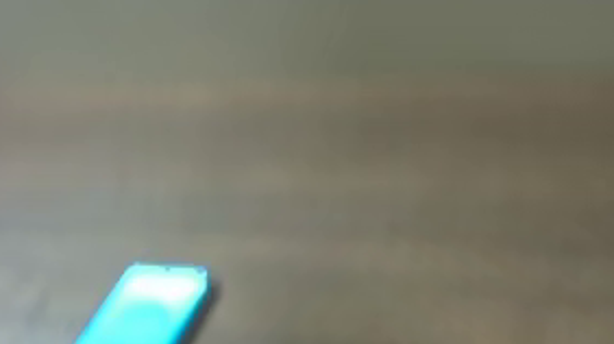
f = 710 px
Prompt: Is pixel (279, 38) nearer the camera than pixel (149, 336), or is it the reverse?
Response: pixel (149, 336)

Prompt: how far apart pixel (216, 55) and pixel (419, 220)
Report lengths in m. Just the number.
Response: 0.335

Prompt: Where along the depth axis is pixel (216, 55), counting from the camera, in m? Just the number.
Response: 0.745

